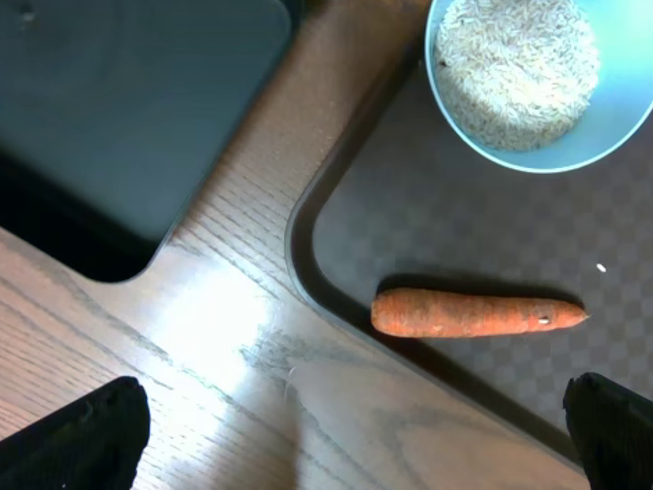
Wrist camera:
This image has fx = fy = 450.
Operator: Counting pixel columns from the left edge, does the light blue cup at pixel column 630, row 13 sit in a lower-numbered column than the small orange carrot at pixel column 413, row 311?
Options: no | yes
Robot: no
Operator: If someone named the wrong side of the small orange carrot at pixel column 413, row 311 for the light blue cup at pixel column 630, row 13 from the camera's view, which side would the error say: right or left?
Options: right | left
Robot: left
